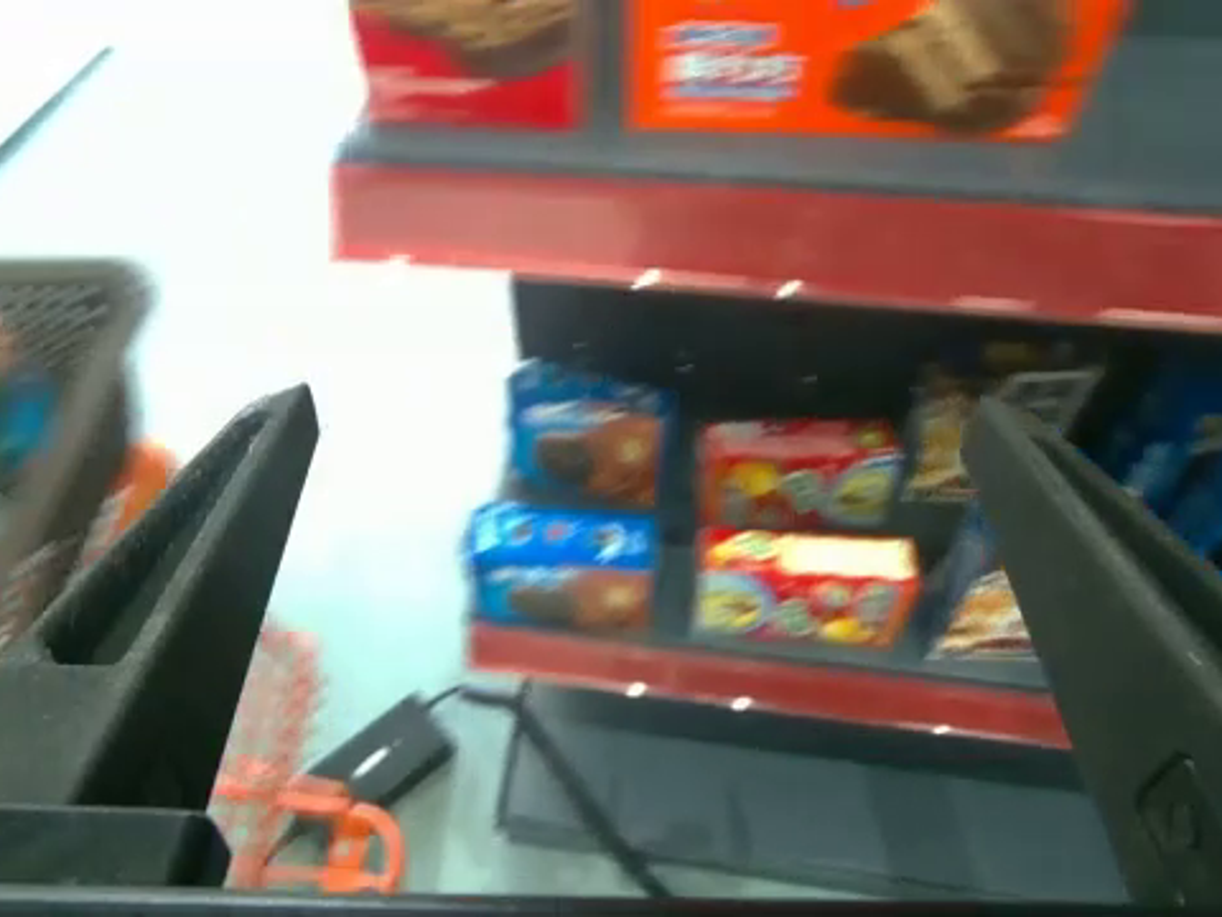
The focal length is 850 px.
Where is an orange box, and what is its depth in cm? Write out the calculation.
Pixel: (887, 67)
Edge pixels: (632, 70), (1098, 70)
Apparent span = 1098 - 632 = 466 px
Real span ~ 16.9 cm
Distance from the camera = focal length * real span / apparent span = 850 * 16.9 / 466 = 30.8 cm
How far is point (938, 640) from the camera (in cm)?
60.4
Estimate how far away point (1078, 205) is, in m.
0.31
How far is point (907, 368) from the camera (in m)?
0.66
